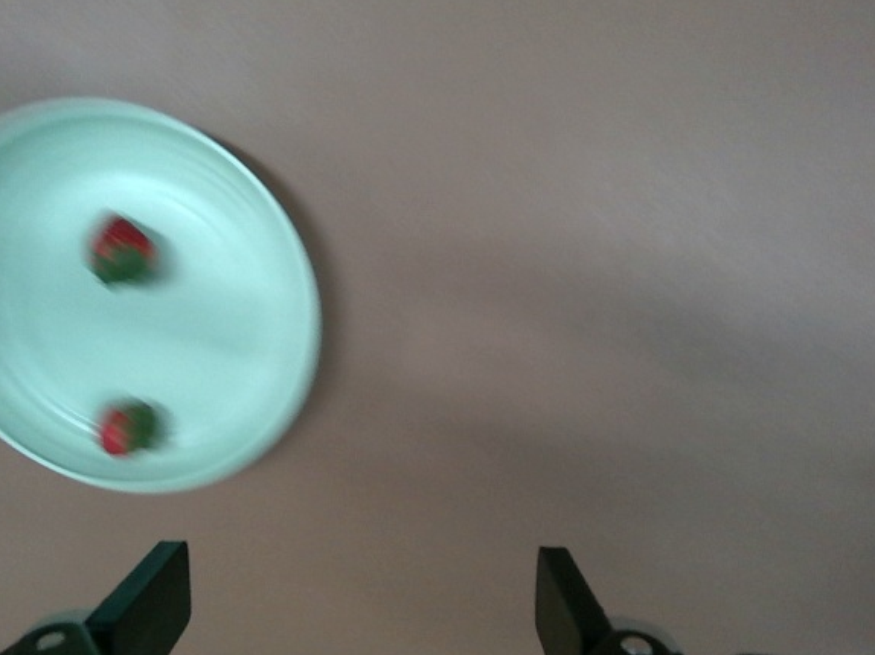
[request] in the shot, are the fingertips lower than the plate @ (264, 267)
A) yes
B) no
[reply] A
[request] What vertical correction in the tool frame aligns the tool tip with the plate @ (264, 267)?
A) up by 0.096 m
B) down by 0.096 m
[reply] A
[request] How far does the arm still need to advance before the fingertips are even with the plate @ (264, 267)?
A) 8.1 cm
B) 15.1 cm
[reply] B
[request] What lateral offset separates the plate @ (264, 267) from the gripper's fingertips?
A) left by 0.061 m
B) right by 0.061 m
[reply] A
